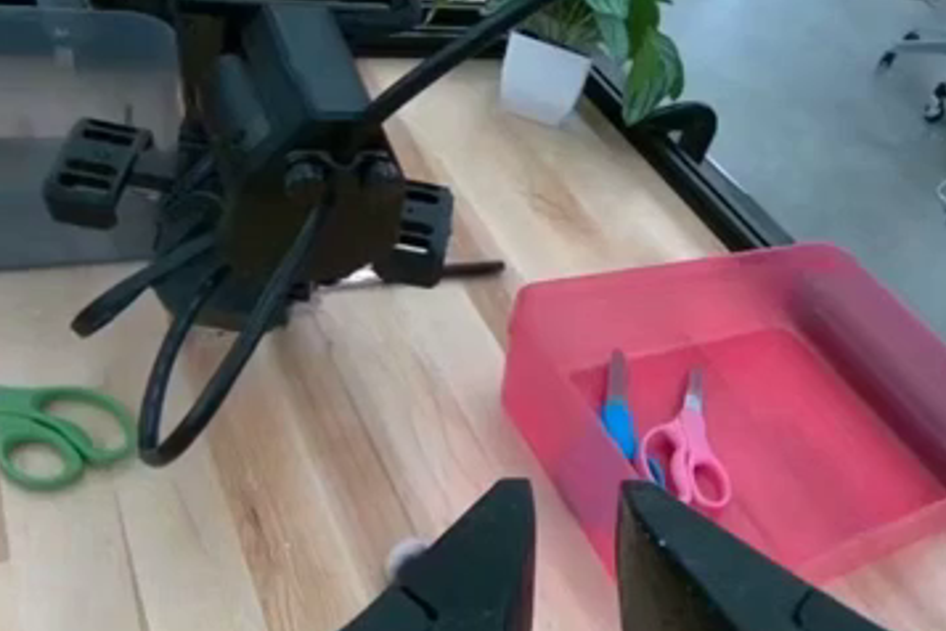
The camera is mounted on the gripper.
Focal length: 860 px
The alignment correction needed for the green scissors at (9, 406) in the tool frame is 23.2cm left and 9.8cm down.
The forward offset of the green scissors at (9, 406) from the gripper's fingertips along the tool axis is 26.2cm.
